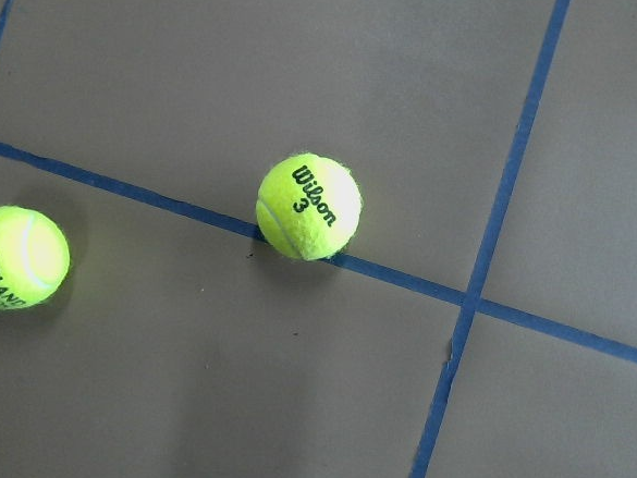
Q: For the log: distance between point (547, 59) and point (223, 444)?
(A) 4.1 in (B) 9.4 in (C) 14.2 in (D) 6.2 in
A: (C)
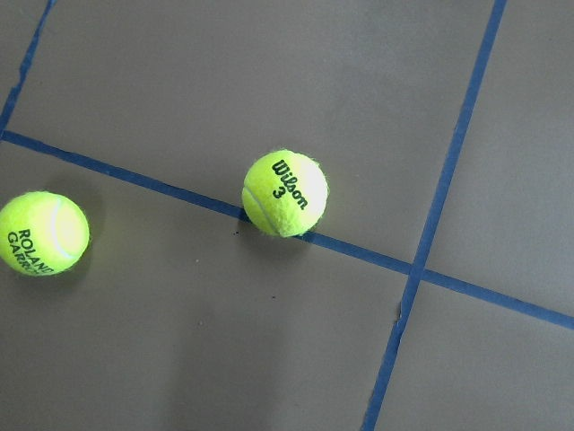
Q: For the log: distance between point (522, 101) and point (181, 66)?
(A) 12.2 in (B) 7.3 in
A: (A)
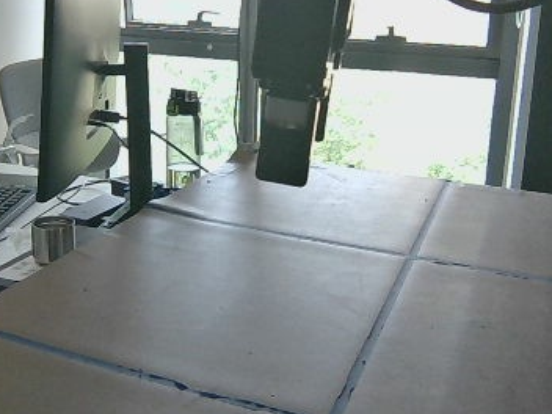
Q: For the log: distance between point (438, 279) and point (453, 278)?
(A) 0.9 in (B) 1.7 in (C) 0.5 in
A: (A)
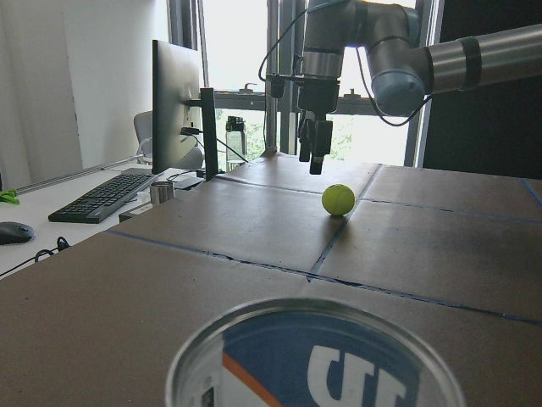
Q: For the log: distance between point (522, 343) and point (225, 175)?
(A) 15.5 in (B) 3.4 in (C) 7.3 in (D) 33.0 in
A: (D)
